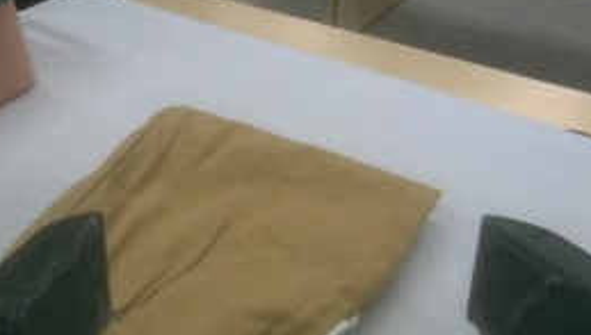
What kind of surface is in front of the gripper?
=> A white tabletop
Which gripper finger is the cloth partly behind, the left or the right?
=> The cloth is partly behind the left gripper finger.
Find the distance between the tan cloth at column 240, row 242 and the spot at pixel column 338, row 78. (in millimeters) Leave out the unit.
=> 208
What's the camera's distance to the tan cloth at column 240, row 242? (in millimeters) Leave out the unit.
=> 261
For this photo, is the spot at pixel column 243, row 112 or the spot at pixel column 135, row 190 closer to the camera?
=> spot at pixel column 135, row 190
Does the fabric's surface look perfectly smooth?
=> No, it has several creases and wrinkles.
